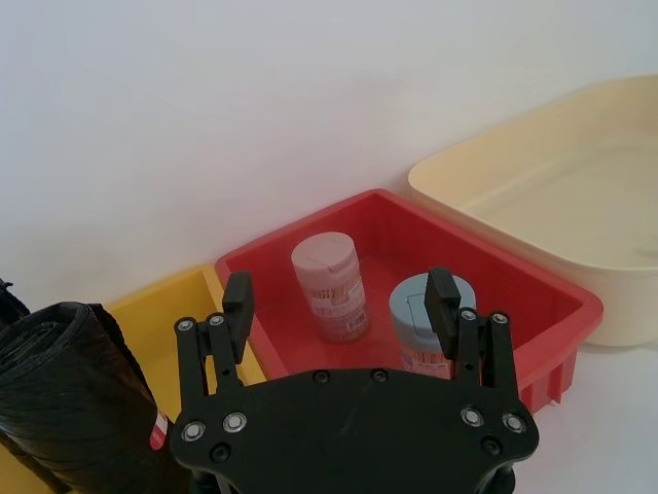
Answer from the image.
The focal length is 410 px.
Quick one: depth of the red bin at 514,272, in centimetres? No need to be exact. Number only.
26
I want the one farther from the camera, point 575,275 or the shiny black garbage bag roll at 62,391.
point 575,275
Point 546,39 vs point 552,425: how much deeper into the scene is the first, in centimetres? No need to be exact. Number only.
20
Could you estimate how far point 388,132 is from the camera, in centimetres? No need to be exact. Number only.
41
